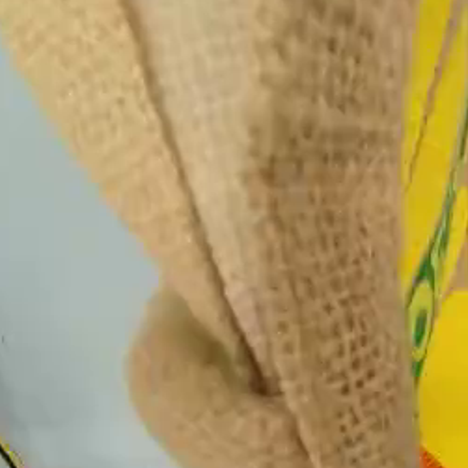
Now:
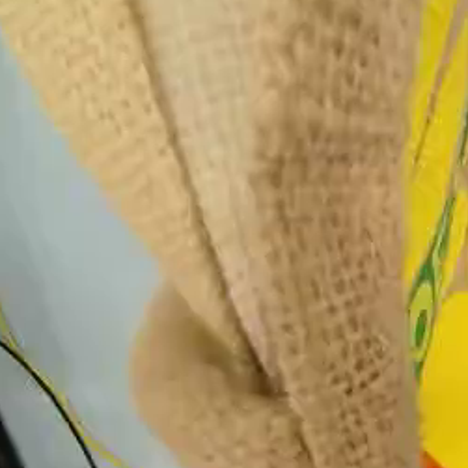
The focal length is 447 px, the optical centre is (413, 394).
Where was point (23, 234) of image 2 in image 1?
out of view
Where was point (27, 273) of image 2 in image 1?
out of view
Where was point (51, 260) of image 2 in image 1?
out of view
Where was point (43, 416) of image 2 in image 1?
out of view
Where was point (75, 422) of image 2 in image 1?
out of view
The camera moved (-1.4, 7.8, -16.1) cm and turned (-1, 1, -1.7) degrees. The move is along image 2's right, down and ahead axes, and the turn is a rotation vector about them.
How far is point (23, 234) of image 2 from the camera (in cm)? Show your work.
Same point in image 1: out of view, so can't triangulate
Estimated depth ~ 98.3 cm
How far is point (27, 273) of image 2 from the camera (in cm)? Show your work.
Same point in image 1: out of view, so can't triangulate
Estimated depth ~ 101.2 cm
